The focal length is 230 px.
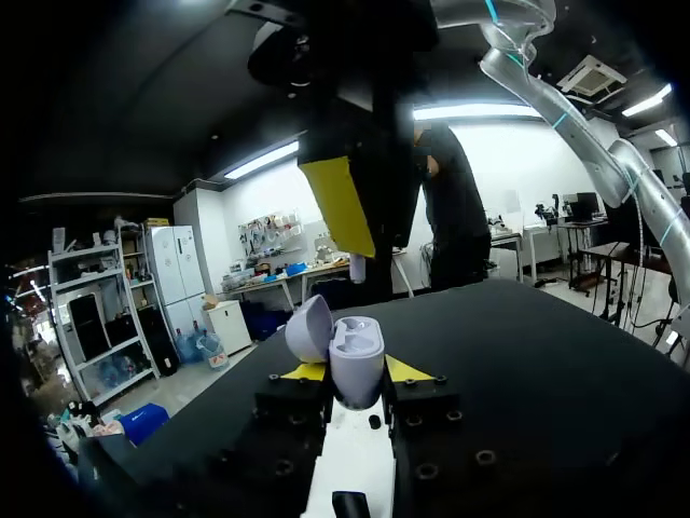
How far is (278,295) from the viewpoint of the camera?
317.6cm

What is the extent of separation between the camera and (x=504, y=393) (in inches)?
7.34

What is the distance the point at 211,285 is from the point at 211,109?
8.628 ft

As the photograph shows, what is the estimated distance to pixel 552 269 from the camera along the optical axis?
2651 mm

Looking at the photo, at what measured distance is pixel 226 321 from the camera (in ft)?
7.667

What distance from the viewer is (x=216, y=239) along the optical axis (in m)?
3.206

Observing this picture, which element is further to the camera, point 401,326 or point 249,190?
point 249,190

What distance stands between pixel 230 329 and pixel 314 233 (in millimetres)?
1759

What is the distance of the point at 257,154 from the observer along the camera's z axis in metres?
2.766

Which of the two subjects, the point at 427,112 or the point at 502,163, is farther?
the point at 502,163

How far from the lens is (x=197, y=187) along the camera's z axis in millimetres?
2879

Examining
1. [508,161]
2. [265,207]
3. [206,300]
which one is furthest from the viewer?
[265,207]

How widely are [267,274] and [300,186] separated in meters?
1.431

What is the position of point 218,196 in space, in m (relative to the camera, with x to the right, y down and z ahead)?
(-2.572, -1.347, 3.366)

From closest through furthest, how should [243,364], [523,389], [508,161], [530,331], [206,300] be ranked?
1. [523,389]
2. [530,331]
3. [243,364]
4. [206,300]
5. [508,161]

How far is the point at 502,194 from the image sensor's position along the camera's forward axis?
244.6 centimetres

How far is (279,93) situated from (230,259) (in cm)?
278.7

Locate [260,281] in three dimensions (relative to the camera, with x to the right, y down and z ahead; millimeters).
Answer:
(-1385, 130, 2925)

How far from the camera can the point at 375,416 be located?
191mm

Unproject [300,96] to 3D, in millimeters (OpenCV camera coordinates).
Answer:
(-844, -2435, 2396)

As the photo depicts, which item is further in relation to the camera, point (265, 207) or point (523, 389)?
point (265, 207)

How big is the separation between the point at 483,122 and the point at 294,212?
323.6 cm

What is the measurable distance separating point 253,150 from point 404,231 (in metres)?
3.580
